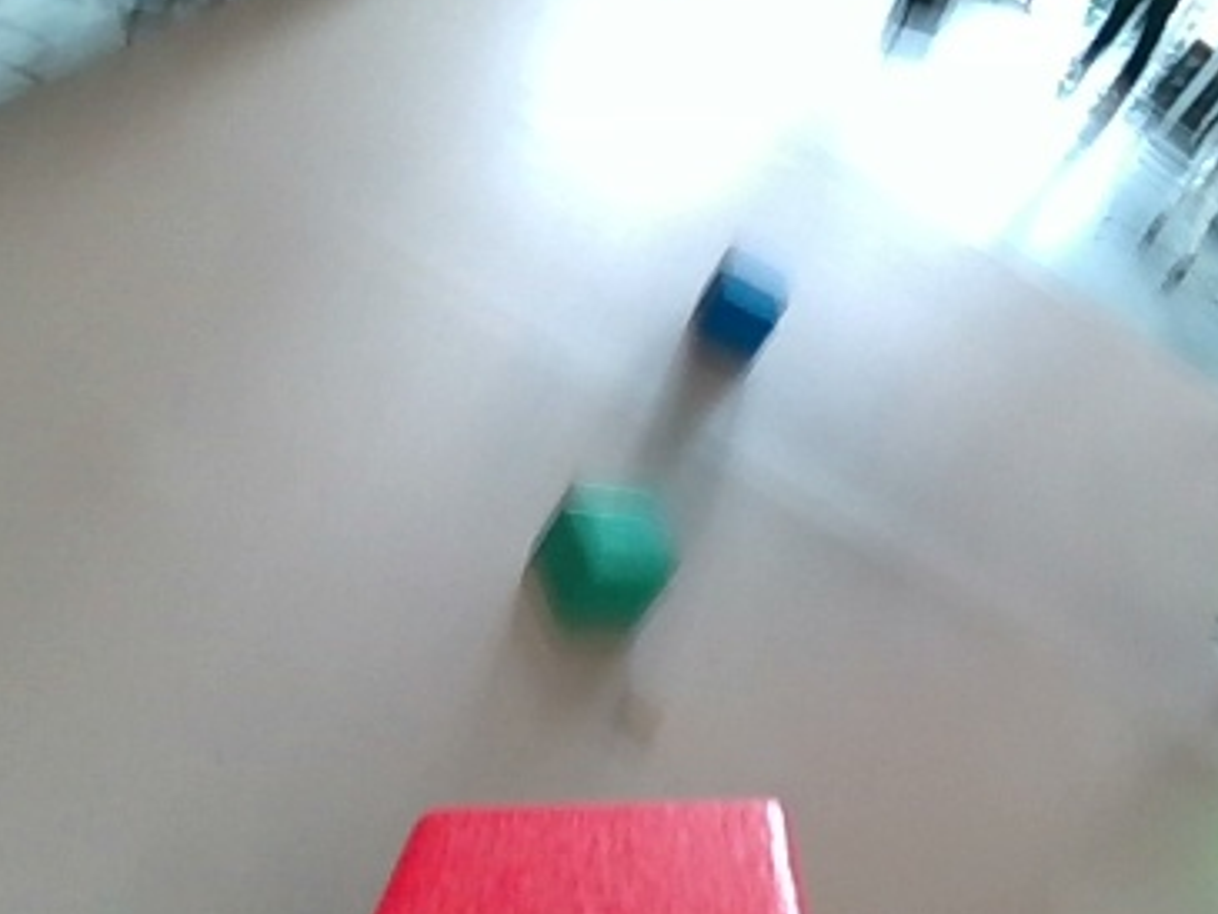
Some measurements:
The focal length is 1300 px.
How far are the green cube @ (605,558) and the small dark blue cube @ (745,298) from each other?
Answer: 37.2 centimeters
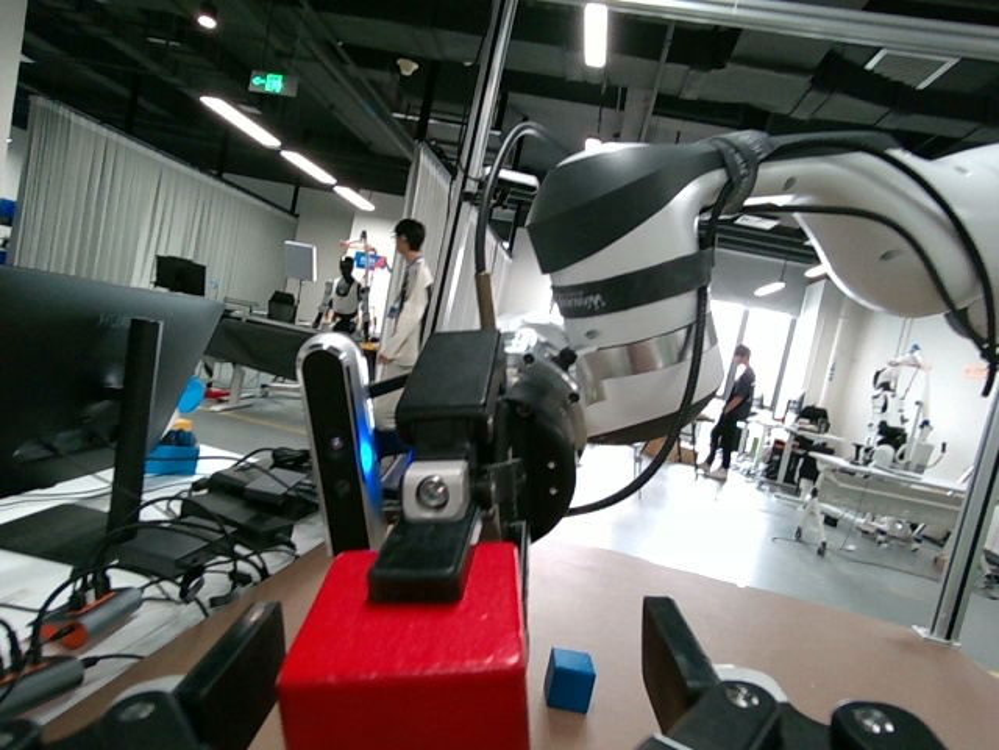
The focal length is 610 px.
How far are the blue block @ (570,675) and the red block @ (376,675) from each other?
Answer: 66.2 centimeters
